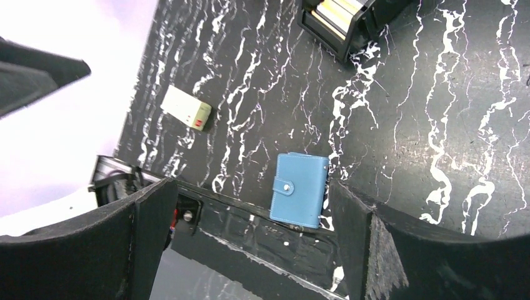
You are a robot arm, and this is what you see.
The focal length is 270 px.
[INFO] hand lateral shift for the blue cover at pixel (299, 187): Right 2.4 in.
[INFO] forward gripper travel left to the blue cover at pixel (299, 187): 5.5 in.
